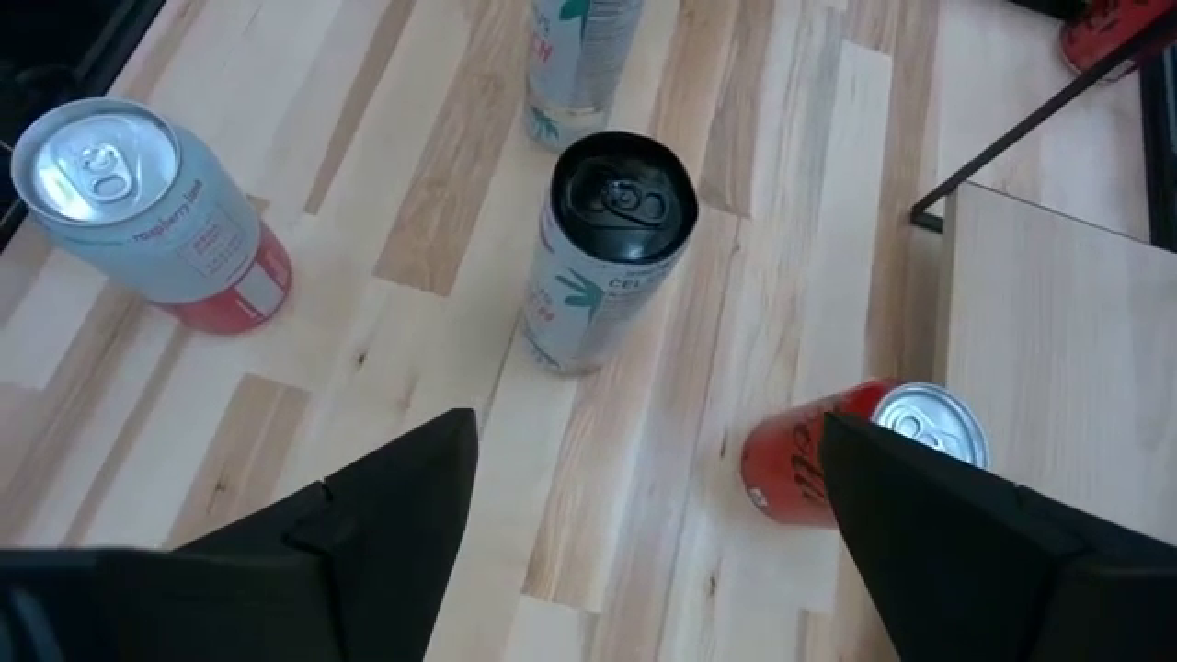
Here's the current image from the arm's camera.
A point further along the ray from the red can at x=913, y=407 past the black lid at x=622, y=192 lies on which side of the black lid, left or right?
left

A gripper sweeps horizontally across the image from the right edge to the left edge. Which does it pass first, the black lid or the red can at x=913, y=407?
the red can

